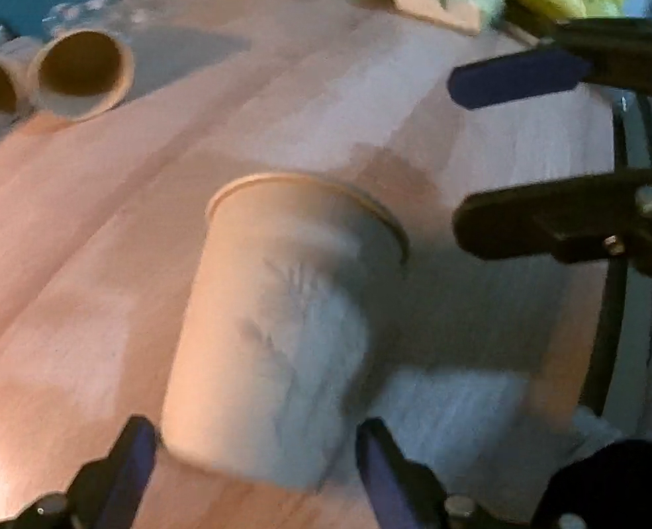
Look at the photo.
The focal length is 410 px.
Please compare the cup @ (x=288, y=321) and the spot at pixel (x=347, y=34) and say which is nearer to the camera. Closer: the cup @ (x=288, y=321)
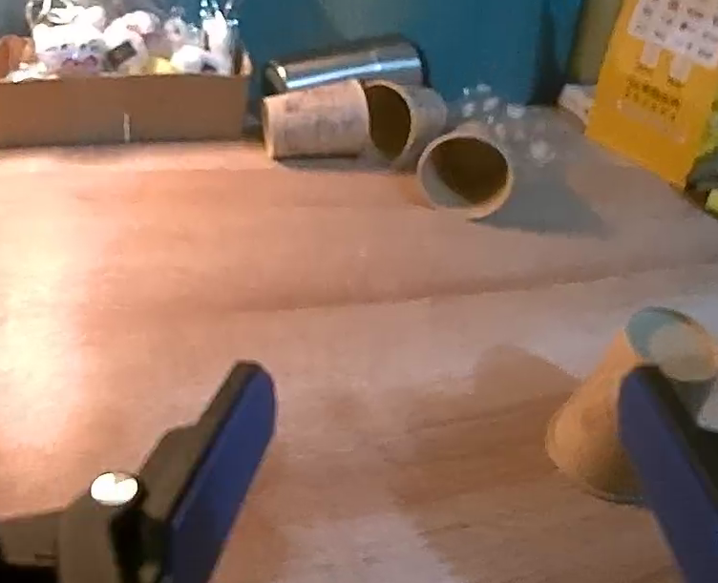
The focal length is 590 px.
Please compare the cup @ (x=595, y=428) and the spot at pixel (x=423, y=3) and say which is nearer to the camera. Closer: the cup @ (x=595, y=428)
